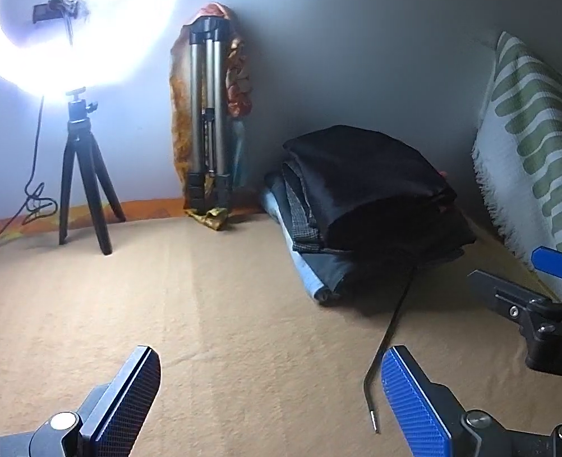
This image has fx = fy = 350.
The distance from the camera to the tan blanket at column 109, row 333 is 314 mm.
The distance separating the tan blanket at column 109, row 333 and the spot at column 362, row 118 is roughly 525 mm.
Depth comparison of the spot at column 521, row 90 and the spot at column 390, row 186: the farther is the spot at column 521, row 90.
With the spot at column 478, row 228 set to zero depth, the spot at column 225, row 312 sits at -243 mm.
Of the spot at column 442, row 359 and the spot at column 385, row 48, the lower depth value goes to the spot at column 442, row 359.
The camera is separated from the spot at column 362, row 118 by 592 mm.
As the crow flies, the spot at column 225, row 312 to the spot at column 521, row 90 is 689 mm.
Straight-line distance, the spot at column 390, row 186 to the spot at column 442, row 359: 206 mm.
